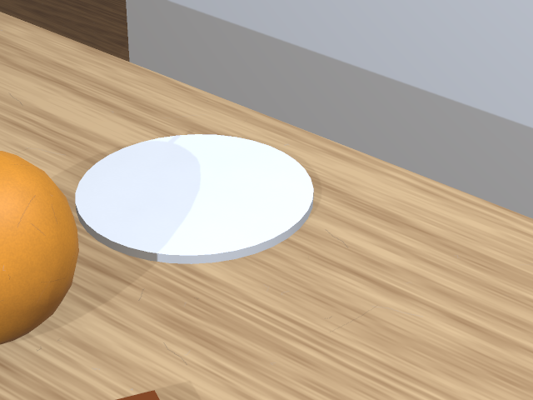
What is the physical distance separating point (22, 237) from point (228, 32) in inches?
27.28

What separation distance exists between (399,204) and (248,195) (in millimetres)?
64

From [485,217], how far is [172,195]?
0.133 meters

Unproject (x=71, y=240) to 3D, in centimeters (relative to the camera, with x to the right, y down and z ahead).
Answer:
(-7.0, 1.5, 54.5)

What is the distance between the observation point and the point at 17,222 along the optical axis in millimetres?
524

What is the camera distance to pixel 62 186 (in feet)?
2.165

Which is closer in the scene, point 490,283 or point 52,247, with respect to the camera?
point 52,247

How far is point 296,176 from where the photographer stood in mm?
658

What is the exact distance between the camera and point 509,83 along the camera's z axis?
1037 mm

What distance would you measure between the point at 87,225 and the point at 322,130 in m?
0.565

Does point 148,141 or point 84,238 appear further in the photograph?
point 148,141

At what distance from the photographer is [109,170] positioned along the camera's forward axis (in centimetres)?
66.3

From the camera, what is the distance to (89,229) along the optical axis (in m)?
0.625

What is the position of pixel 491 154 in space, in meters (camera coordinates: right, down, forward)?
(0.160, -0.032, 1.072)

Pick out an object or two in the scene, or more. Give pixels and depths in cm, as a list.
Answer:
- coaster [194,198]: 64.2 cm

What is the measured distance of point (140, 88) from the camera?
741 mm

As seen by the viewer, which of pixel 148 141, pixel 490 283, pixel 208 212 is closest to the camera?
pixel 490 283

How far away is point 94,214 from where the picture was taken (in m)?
0.631
